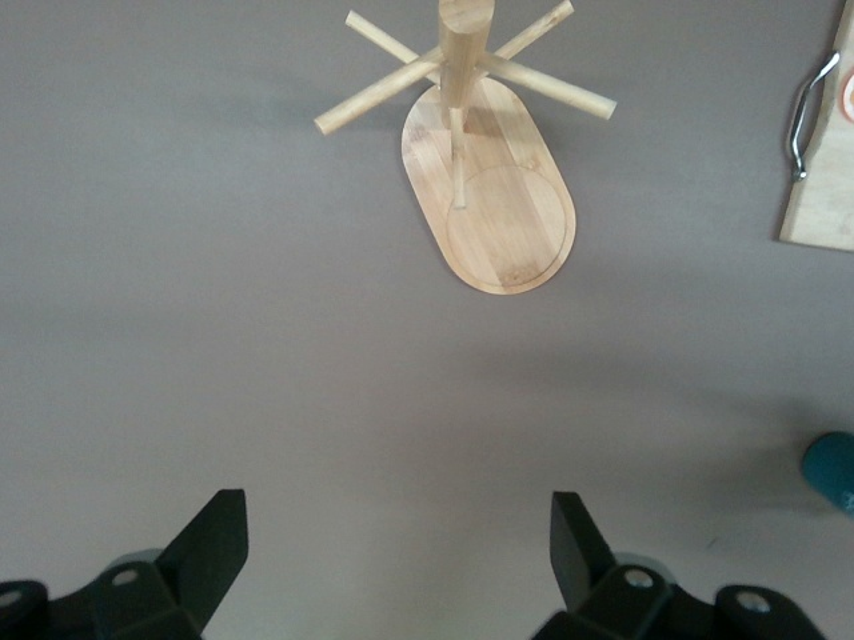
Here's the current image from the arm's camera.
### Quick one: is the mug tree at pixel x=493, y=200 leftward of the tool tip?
no

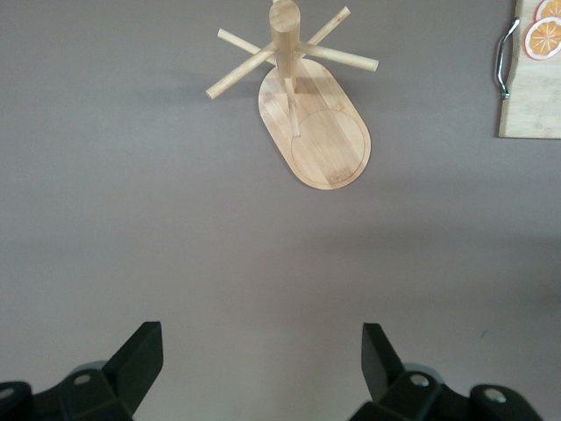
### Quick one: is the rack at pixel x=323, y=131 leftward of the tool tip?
no

